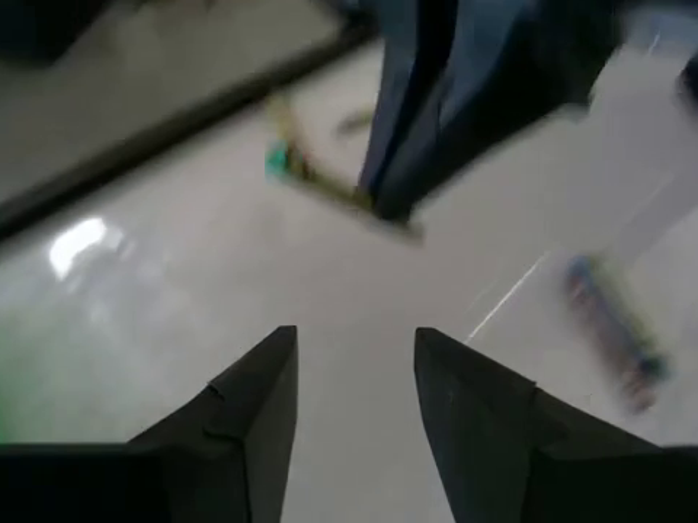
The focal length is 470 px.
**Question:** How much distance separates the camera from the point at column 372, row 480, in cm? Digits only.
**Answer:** 23.8

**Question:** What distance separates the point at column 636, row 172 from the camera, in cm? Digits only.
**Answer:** 41.0

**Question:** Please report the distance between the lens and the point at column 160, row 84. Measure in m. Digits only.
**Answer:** 1.971

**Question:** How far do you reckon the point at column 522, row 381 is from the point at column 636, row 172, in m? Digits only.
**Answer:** 0.403

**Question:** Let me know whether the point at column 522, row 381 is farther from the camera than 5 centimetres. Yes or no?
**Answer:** yes

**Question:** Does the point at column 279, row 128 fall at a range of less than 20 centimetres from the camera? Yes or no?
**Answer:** no

